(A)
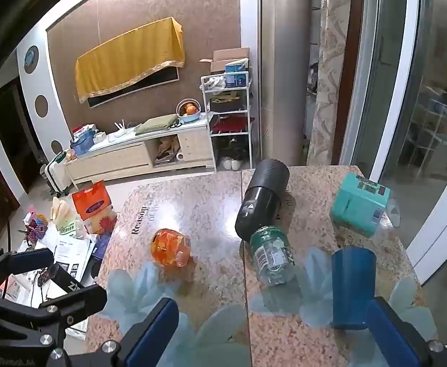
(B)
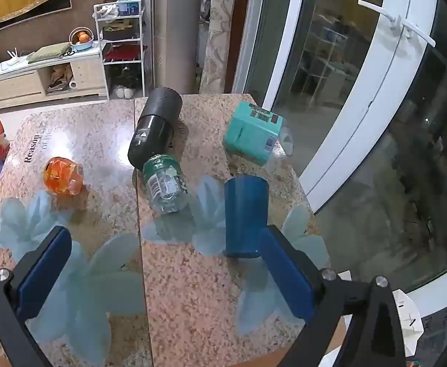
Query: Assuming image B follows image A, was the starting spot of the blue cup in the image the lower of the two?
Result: yes
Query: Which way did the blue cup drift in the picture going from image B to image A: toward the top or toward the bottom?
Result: toward the bottom
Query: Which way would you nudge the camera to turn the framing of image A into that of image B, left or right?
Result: right
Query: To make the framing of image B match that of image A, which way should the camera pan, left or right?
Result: left
